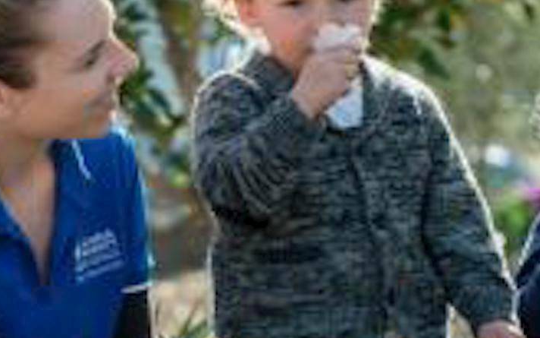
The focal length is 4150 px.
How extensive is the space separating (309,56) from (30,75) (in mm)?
551

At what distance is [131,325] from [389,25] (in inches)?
146

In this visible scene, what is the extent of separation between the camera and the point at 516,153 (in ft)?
65.8

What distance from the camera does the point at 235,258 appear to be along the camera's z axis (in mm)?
6120

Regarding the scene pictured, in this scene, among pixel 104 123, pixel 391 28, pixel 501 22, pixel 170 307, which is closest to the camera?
pixel 104 123

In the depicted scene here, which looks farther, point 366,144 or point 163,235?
point 163,235

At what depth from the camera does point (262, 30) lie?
6.10 meters

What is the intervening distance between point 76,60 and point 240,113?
41cm

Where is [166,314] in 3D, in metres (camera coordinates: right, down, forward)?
(-0.32, 0.45, 12.91)

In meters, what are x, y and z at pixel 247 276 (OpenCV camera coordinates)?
(-0.03, 0.16, 6.10)

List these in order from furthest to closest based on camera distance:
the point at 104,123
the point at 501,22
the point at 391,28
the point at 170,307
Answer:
the point at 501,22, the point at 170,307, the point at 391,28, the point at 104,123

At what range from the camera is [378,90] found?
6.19m

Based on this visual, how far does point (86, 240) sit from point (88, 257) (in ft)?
0.08

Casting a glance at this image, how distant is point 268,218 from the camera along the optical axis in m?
5.97

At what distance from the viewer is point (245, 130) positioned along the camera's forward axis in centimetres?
587

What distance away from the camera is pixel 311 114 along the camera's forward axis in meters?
5.68

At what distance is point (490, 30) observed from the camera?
54.7ft

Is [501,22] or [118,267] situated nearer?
[118,267]

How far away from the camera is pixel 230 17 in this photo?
634 centimetres

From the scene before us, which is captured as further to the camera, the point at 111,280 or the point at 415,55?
the point at 415,55

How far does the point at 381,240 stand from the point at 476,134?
426 inches

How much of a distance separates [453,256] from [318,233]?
0.75 ft

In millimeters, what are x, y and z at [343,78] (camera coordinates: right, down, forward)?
(101, -124, 5711)
